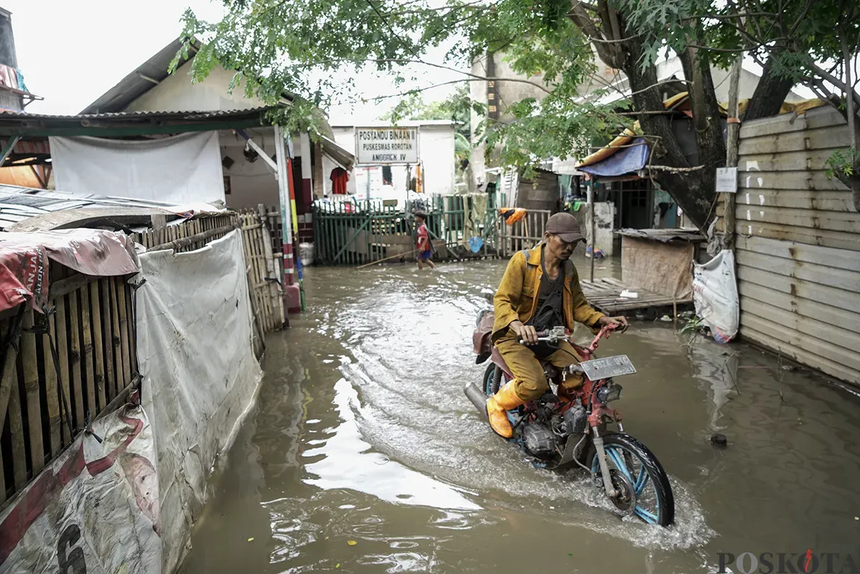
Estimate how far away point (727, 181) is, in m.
7.395
